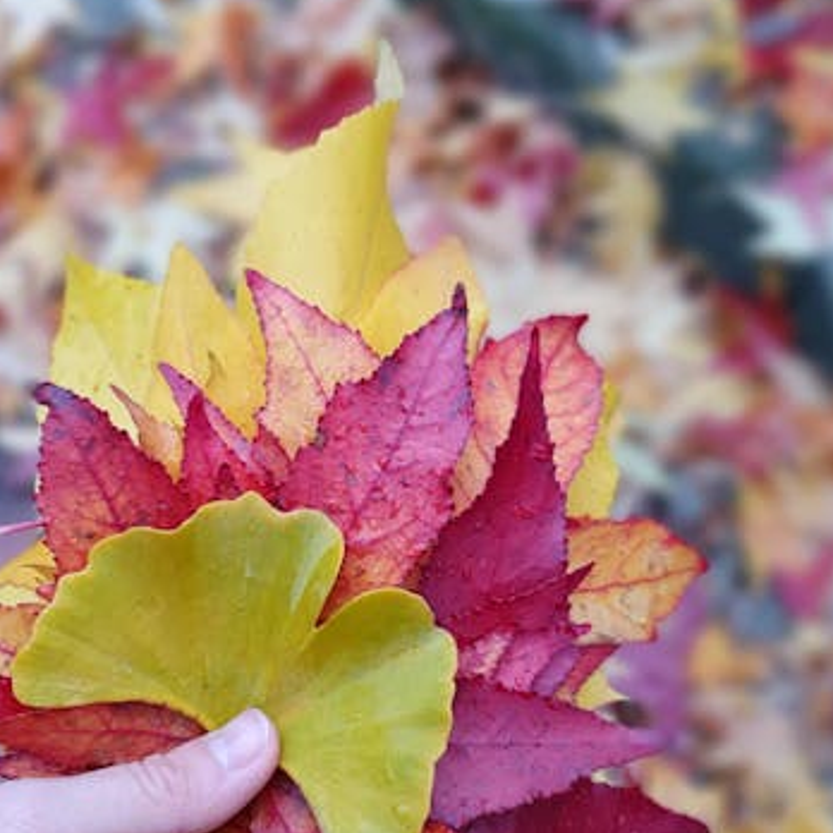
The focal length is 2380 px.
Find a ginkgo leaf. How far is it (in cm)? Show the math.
Pixel: (271, 659)
Edge pixels: (89, 563), (434, 759)
Size in the image = √((434 - 89)² + (759 - 563)²) = 397 px
Actual size ≈ 8.5 cm
Distance = focal length · actual size / size in the image = 2380 · 8.5 / 397 = 51.0 cm
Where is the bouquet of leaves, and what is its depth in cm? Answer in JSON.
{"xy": [329, 611], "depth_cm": 52.4}
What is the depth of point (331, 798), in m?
0.52
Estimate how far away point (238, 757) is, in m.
0.52
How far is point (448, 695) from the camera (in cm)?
50.3
